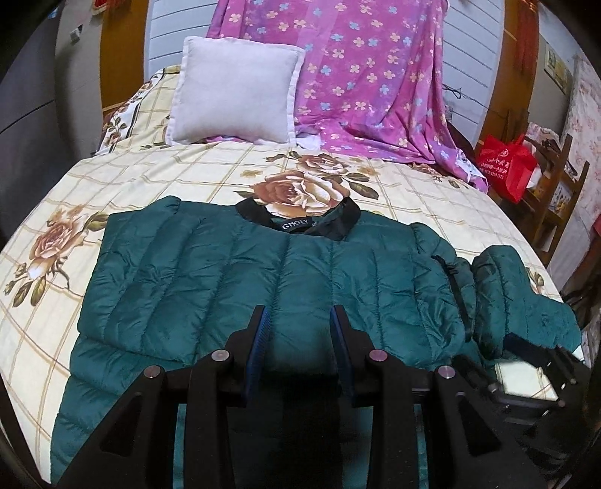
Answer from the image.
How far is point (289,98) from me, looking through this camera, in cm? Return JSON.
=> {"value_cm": 62.6}
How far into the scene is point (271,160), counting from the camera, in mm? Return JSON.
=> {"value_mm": 498}
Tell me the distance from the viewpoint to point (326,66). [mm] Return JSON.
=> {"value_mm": 639}
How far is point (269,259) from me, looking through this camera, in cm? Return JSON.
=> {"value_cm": 21.1}
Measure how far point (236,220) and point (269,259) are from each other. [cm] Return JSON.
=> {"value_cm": 6.9}
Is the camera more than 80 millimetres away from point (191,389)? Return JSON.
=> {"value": false}
